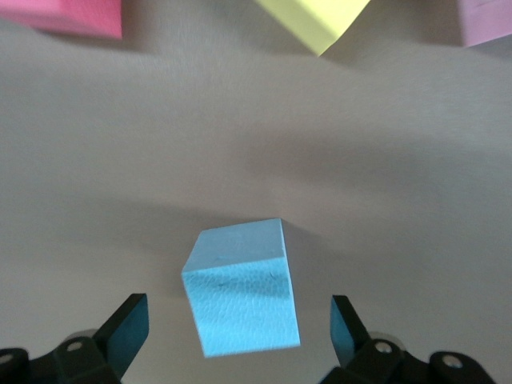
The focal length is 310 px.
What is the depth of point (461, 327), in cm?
25.0
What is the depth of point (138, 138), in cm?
21.5
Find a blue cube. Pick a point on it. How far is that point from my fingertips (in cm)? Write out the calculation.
Where the fingertips would meet: pixel (239, 312), depth ≈ 16.4 cm
Blue cube: pixel (240, 297), depth ≈ 17.7 cm
Ahead = object depth - fingertip depth = 17.7 - 16.4 = 1.3 cm
Right of the fingertips ≈ 0.0 cm
Down from the fingertips ≈ -0.4 cm
Distance = √(ahead² + right² + down²) = √(1.3² + 0.0² + (-0.4)²) = 1.4 cm
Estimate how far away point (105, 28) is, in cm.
17.7
